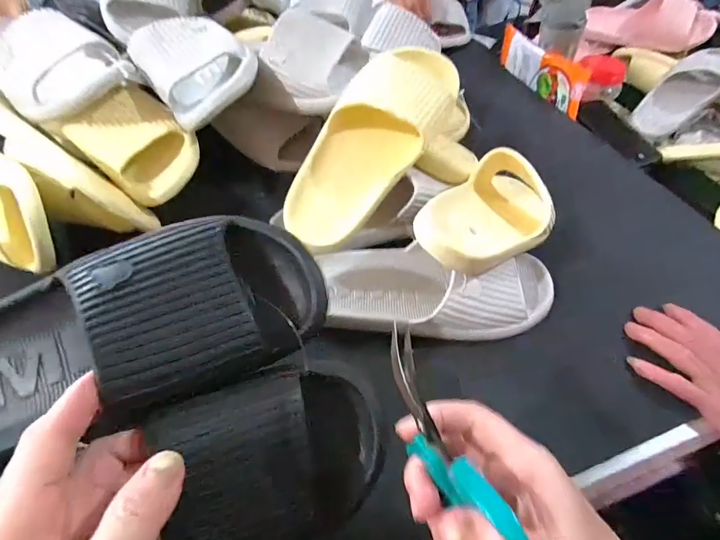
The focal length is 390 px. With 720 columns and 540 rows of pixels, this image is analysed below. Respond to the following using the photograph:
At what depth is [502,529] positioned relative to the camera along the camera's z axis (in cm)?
16.5

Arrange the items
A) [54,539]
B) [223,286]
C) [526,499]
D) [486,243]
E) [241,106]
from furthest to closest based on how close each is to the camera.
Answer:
1. [241,106]
2. [486,243]
3. [223,286]
4. [526,499]
5. [54,539]

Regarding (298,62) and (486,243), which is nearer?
(486,243)

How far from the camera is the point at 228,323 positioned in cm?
23.4

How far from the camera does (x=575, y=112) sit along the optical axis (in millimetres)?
683

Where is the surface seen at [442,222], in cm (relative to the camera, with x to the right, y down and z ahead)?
(6.9, -4.0, 32.3)

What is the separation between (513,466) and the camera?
19.7 cm

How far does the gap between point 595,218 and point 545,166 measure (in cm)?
11.7

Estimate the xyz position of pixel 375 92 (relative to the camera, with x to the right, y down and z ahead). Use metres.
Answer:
(0.015, -0.174, 0.377)

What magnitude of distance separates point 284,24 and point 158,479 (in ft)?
1.519

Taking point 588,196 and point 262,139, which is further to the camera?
point 588,196

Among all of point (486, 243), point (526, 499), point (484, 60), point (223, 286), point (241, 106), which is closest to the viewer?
point (526, 499)

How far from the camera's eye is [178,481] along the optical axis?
17.1cm

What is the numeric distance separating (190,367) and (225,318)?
33mm

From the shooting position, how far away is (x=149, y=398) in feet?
0.676

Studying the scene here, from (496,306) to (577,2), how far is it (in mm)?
1546

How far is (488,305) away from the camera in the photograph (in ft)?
1.158

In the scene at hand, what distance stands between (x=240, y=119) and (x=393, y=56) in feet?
0.712

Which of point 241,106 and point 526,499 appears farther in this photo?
point 241,106

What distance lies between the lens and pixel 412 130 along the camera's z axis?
0.366m

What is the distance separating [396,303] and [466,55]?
2.194ft

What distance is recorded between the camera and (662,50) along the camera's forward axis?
0.923 meters

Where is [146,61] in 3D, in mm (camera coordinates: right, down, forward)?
(-231, -226, 418)
